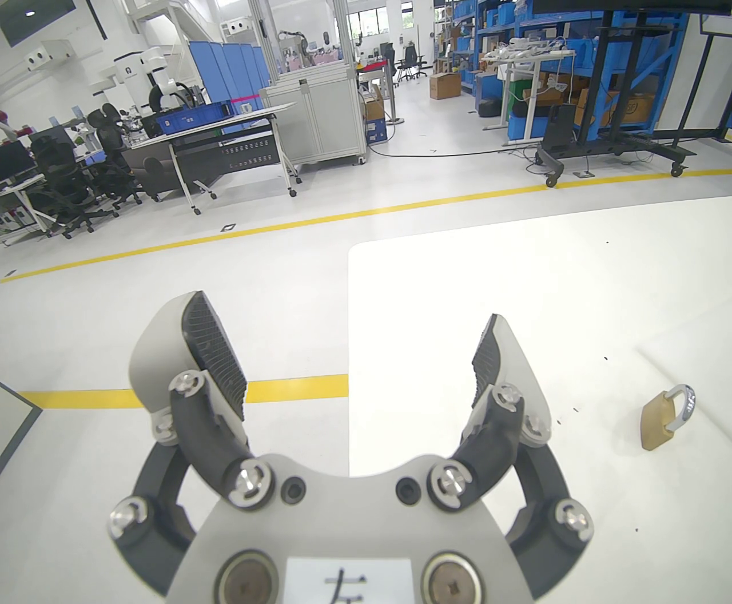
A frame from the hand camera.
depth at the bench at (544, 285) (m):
0.4
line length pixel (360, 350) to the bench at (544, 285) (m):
0.3
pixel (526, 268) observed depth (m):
0.4
